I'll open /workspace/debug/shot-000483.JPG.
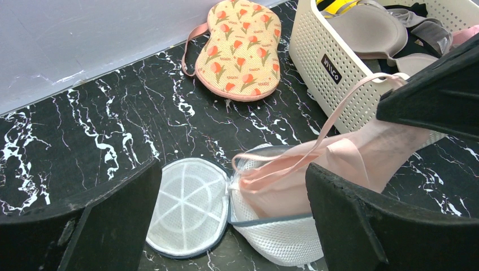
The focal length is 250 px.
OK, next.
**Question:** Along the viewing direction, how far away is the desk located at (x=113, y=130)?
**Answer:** Maybe 474 mm.

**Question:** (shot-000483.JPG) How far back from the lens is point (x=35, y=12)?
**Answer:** That's 417 mm.

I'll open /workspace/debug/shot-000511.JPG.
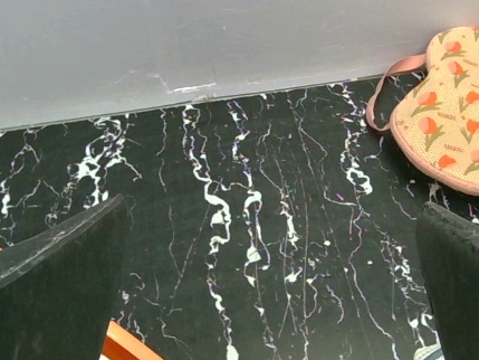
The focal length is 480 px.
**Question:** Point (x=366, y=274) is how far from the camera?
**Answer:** 490 mm or so.

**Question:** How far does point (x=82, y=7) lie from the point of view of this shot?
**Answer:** 583 mm or so.

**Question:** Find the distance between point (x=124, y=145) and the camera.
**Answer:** That's 630 mm.

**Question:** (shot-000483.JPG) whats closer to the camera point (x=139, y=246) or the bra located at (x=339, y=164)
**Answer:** Point (x=139, y=246) is the nearer one.

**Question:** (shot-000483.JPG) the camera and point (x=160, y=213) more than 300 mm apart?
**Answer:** yes

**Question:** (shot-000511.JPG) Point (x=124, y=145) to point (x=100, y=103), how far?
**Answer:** It comes to 88 mm.

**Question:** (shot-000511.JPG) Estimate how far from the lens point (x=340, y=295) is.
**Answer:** Depth: 476 mm.

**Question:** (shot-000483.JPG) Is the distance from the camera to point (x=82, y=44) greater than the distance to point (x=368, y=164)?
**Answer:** yes

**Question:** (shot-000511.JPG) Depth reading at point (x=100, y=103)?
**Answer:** Around 676 mm.

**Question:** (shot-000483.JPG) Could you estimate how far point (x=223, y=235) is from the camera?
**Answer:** 387 mm, roughly.

